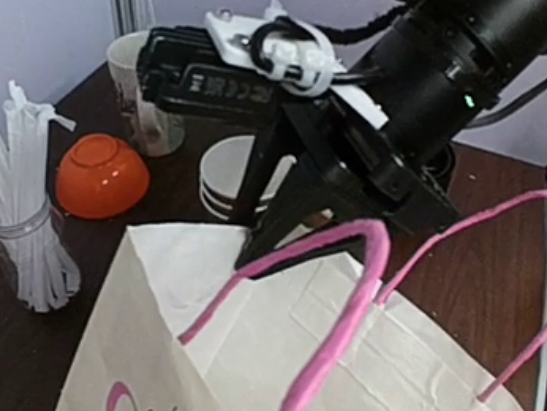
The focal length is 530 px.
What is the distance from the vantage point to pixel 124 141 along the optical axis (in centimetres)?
61.9

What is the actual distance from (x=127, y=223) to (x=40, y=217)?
0.538ft

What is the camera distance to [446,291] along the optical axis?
0.535 m

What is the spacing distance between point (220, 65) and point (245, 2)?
62.8cm

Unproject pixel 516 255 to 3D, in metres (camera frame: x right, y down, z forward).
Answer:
(0.279, 0.059, 0.569)

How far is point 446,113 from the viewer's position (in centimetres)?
21.5

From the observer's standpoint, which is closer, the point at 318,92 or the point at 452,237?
the point at 318,92

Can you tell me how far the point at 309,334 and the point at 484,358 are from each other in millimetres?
307

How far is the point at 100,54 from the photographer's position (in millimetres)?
827

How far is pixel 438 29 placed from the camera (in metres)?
0.208

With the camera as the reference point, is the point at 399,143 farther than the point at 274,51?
Yes

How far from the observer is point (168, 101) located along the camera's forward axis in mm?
185

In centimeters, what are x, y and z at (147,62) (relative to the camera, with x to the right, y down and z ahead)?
(-4.5, -5.1, 18.1)

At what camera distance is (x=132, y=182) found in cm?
59.5

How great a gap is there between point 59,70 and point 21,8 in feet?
0.427

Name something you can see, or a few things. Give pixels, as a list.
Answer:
- pink handle [334,339]

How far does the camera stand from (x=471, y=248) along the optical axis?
575 mm

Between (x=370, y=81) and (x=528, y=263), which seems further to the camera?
(x=528, y=263)
